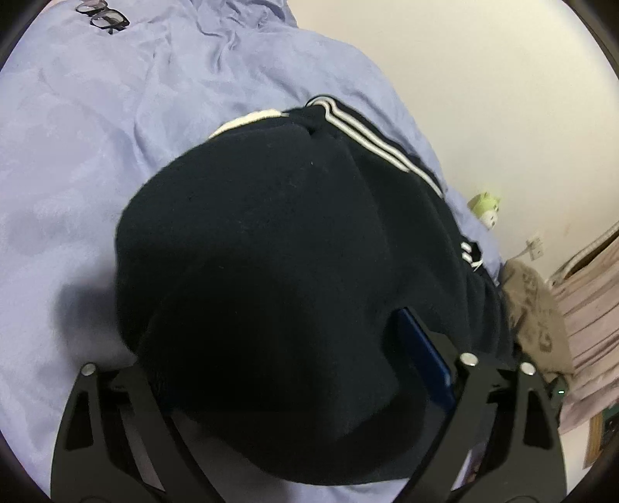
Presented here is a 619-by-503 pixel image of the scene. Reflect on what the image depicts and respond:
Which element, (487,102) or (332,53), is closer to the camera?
(332,53)

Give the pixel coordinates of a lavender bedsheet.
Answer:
(77, 155)

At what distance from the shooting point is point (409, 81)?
1.985 ft

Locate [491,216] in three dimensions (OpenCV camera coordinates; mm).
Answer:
(727, -137, 731)

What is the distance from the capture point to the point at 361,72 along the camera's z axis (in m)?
0.32

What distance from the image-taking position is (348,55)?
1.080ft

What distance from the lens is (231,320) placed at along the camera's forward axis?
71 millimetres

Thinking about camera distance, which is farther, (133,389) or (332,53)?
(332,53)

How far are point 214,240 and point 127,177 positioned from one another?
3.14 inches

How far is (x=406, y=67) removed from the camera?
0.57 meters

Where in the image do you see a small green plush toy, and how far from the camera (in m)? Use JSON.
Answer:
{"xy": [486, 204], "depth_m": 0.742}

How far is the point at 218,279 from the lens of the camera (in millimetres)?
73

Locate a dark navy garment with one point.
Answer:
(279, 271)

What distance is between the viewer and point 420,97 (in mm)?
631

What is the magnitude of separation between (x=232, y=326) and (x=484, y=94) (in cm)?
95.9

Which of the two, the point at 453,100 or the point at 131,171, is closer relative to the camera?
the point at 131,171

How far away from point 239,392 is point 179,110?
0.568 ft

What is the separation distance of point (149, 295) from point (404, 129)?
42.4 centimetres

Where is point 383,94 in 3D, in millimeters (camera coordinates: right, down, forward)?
(132, -270, 335)

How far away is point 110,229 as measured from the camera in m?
0.09
